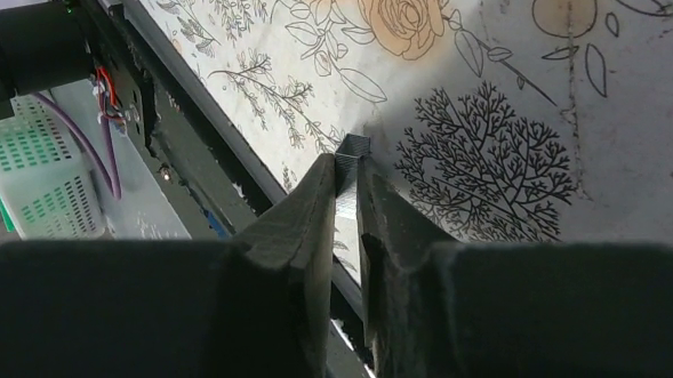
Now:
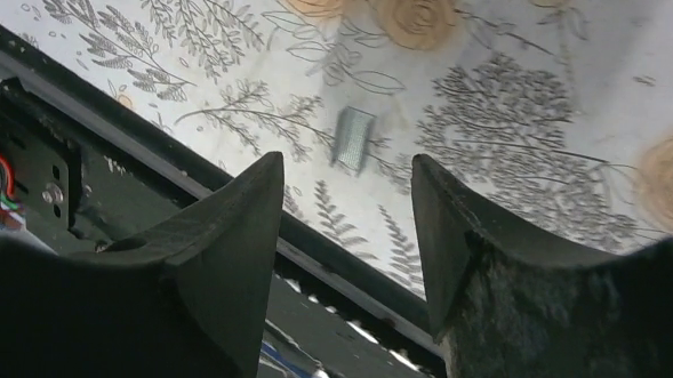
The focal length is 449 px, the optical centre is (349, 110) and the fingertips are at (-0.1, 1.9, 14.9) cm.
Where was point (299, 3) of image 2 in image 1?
out of view
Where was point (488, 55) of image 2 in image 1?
[476, 84]
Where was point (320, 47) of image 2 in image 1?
[312, 30]
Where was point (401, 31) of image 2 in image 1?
[386, 30]
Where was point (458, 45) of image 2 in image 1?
[444, 62]
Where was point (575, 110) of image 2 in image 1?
[577, 189]
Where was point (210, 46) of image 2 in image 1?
[229, 7]
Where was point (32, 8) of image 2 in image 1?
out of view
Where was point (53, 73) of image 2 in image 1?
[134, 7]
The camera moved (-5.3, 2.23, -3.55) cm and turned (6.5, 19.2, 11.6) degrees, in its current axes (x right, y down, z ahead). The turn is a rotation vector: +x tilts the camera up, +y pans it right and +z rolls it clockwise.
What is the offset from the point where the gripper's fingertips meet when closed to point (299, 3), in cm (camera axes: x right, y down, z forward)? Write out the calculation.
Same point in image 1: out of view, so can't triangulate
Estimated depth ≈ 17.1 cm
Right of the camera = (x - centre x) · depth / focal length = (299 - 349) · 17.1 / 449 = -1.9 cm
Down from the camera = (y - centre y) · depth / focal length = (3 - 110) · 17.1 / 449 = -4.1 cm
Offset = (right, down, depth) - fingertips = (-1.9, -4.1, 17.1) - (-0.1, 1.9, 14.9) = (-1.8, -6.0, 2.2) cm
Would the fingertips close on that exact spot? no
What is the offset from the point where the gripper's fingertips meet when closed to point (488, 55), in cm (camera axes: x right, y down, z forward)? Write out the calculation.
Same point in image 1: (476, 84)
Lens distortion: small
Without the rotation = (476, 84) rotated by (-6.5, -19.2, -11.6) degrees = (321, 126)
Disparity in x = 321 - 488 = -167 px
Pixels from centre = 321 - 349 = -28 px
Depth = (focal length · move right - pixels from centre · move ahead) / disparity = (449 · (-5.3) - (-28) · (-3.55)) / (-167) = (-2379.7 - 99.4) / (-167) = -2479.1 / (-167) = 14.8 cm
Right of the camera = (x - centre x) · depth / focal length = (488 - 349) · 14.8 / 449 = 4.6 cm
Down from the camera = (y - centre y) · depth / focal length = (55 - 110) · 14.8 / 449 = -1.8 cm
Offset = (right, down, depth) - fingertips = (4.6, -1.8, 14.8) - (-0.1, 1.9, 14.9) = (4.7, -3.7, -0.1) cm
Would the fingertips close on that exact spot? no
